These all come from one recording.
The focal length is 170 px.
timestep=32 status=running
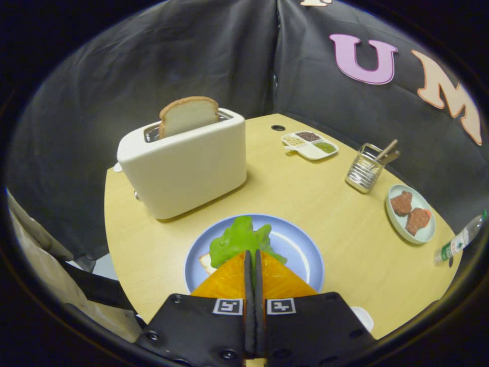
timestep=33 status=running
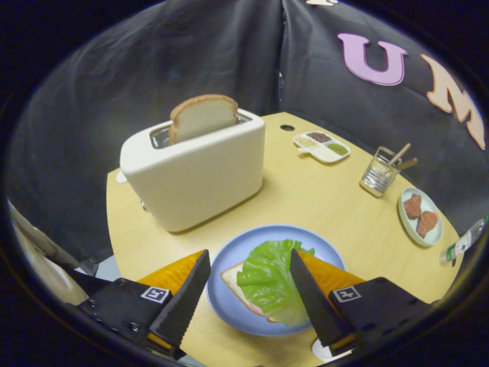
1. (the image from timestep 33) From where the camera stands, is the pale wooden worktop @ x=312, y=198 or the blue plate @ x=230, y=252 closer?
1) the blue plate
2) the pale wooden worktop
1
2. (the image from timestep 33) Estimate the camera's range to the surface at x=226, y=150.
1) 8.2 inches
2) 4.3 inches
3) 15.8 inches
1
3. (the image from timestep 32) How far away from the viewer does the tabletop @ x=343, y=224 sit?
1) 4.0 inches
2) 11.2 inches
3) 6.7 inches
2
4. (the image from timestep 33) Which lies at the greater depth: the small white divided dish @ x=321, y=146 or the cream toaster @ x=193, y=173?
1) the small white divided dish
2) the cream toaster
1
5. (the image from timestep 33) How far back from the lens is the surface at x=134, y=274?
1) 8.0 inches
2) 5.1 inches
1
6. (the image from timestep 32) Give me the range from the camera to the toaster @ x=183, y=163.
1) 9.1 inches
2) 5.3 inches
1
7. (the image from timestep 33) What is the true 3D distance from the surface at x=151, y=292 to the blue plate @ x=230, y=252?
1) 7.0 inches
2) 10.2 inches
1
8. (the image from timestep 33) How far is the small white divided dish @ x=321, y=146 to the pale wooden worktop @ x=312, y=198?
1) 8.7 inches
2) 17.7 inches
1
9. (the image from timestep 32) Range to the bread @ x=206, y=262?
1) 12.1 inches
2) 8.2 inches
2
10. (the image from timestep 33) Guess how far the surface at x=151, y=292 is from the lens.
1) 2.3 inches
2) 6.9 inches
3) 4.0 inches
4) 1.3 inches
1
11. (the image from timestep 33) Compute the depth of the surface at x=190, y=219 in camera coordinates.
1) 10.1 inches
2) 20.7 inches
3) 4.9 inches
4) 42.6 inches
1
